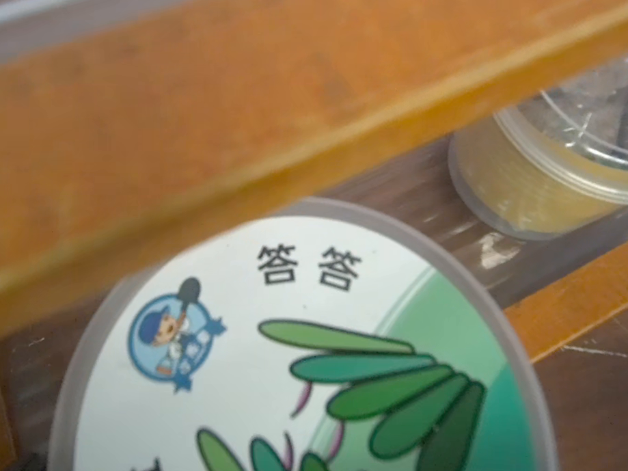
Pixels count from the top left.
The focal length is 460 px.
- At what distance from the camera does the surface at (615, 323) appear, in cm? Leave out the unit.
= 21.0
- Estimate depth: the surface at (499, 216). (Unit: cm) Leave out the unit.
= 19.7
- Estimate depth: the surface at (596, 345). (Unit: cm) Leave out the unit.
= 20.6
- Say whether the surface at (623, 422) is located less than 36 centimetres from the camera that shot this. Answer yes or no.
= yes
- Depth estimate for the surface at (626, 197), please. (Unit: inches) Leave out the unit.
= 5.9
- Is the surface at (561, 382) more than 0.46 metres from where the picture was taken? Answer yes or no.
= no
